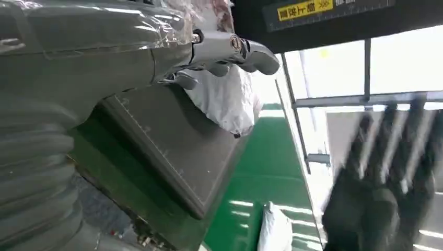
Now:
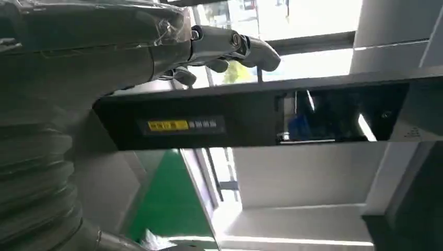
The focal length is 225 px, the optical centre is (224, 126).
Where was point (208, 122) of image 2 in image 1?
out of view
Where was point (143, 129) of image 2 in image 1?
[260, 18]
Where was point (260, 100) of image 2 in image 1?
out of view
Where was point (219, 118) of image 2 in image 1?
out of view
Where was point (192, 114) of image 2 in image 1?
out of view
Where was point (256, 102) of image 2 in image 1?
out of view
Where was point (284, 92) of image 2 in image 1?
out of view
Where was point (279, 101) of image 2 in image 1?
out of view
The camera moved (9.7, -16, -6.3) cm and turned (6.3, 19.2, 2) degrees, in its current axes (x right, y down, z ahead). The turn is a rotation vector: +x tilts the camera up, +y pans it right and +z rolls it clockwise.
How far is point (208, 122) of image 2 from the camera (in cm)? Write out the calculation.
Same point in image 1: out of view, so can't triangulate
Estimated depth ≈ 45.5 cm
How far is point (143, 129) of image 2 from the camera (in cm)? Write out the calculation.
Same point in image 1: (260, 18)
Lens distortion: small
Corrected for the turn = (260, 18) rotated by (-6.3, -19.2, -2) degrees = (181, 47)
Disparity in y = 47 - 129 = -82 px
Pixels from centre = 47 - 126 = -79 px
Depth = (focal length · move down - pixels from centre · move ahead) / disparity = (225 · (-16) - (-79) · (-6.3)) / (-82) = (-3600 - 497.7) / (-82) = -4097.7 / (-82) = 50.0 cm
